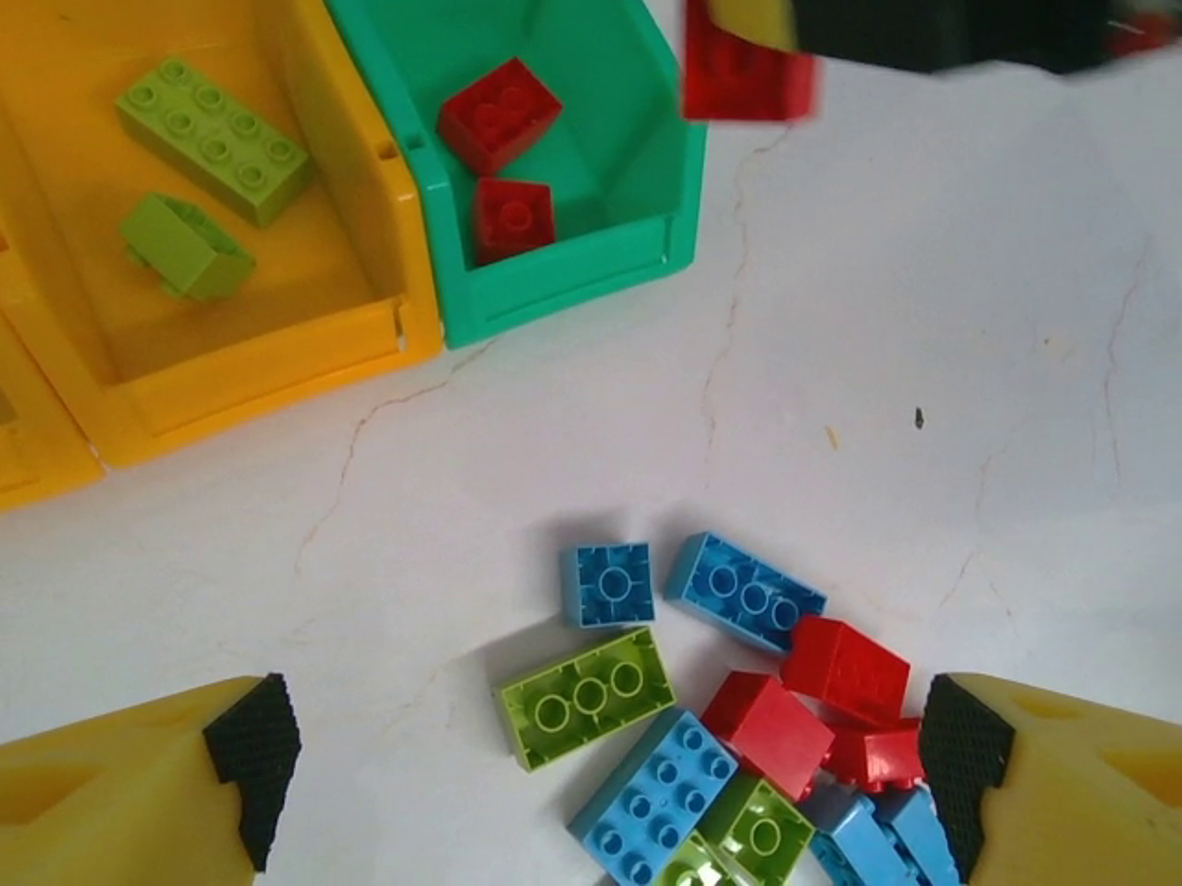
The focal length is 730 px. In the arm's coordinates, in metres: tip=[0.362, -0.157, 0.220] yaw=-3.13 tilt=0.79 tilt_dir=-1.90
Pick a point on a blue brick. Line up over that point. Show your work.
Blue brick: at (608, 584)
Spot straight below the gripper: (434, 675)
Error right in the image ≈ 0.065 m
Error up in the image ≈ 0.034 m
Image right, in the arm's axes = (cos(yaw), sin(yaw)) = (cos(-3.13), sin(-3.13)) = (-1.000, -0.012)
Image up, in the arm's axes = (-sin(yaw), cos(yaw)) = (0.012, -1.000)
Move = error right × image right + error up × image up = 0.065 × (-1.000, -0.012) + 0.034 × (0.012, -1.000) = (-0.065, -0.035) m
Goal = tip + move = (0.362, -0.157) + (-0.065, -0.035) = (0.297, -0.192) m
Distance to move = √((-0.065)² + (-0.035)²) = 0.074 m
Lined up before the move (within 0.02 m)? 0.074 ≥ 0.02, so no
